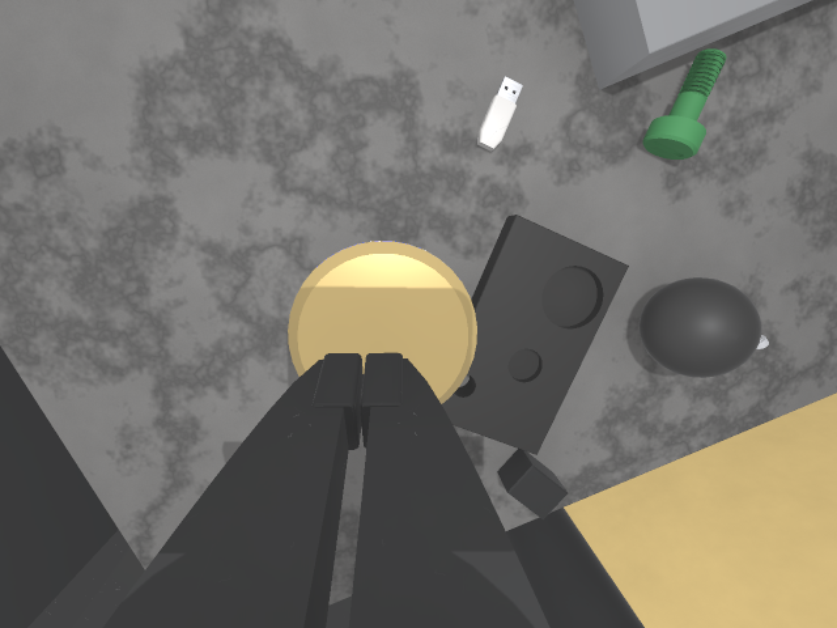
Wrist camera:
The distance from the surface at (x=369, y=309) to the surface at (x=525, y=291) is 0.138m.
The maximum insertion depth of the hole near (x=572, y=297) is 0.007m.
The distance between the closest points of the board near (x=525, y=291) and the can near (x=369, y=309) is 0.021m.
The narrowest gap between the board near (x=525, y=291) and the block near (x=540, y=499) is 0.004m.
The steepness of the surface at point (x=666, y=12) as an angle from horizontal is 0°.
